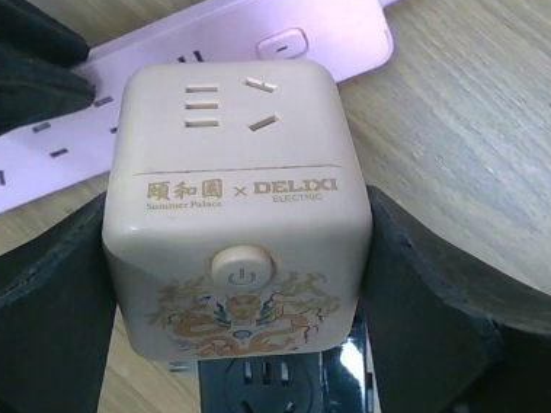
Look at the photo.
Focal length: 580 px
- To make 'the cream cube socket is ___ the camera than the pink power strip' true, which would you put in the blank, closer to or farther from?
- closer to
- Imagine walking toward the camera from a point far beyond both objects along its line of sight. Which would you reach first, the cream cube socket or the pink power strip?
- the pink power strip
